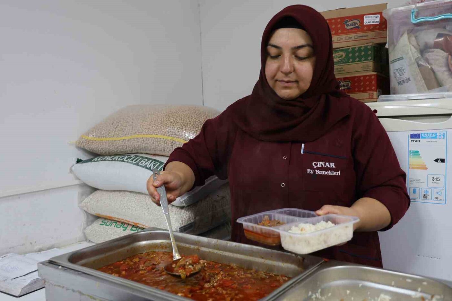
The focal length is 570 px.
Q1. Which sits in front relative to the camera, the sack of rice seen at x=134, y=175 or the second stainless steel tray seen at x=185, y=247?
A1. The second stainless steel tray

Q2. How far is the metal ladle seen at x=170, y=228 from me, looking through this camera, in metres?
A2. About 1.312 metres

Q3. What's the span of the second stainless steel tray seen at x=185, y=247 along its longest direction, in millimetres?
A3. About 592 millimetres

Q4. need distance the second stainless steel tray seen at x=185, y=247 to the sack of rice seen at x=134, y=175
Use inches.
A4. About 19.8 inches

